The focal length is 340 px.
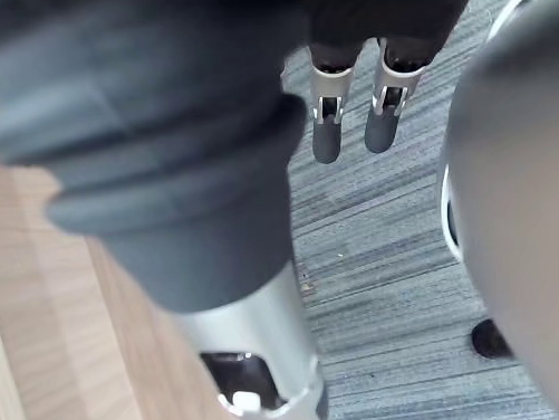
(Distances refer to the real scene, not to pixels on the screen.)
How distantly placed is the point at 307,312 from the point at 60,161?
656 mm

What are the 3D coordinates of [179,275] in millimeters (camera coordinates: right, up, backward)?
(-15, -10, -51)

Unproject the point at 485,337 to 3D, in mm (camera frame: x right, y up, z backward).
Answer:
(333, -206, -525)

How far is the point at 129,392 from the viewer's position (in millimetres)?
742

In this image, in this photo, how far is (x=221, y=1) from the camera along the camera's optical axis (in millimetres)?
38

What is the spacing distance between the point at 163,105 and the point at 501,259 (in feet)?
0.210

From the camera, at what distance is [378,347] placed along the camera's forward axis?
604 mm

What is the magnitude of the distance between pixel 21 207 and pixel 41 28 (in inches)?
32.63

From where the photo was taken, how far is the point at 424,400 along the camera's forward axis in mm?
573

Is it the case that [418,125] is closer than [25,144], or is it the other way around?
[25,144]

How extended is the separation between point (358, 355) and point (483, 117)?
0.628 m

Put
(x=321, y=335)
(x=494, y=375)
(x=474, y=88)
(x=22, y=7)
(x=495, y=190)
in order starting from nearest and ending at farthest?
(x=22, y=7), (x=495, y=190), (x=474, y=88), (x=494, y=375), (x=321, y=335)

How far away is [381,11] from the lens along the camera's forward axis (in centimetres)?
6.4

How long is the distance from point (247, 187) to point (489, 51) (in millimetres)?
85

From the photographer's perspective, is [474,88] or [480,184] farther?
[474,88]

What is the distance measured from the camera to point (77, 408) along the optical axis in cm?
64.1

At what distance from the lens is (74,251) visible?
0.761 meters

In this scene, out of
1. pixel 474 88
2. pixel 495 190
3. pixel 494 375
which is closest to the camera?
pixel 495 190

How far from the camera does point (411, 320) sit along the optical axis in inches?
22.85

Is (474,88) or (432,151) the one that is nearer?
(474,88)

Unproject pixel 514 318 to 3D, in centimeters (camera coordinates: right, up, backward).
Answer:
(4.6, -2.1, -6.3)

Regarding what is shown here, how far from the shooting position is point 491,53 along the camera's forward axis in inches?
3.55

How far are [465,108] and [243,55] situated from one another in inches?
3.19
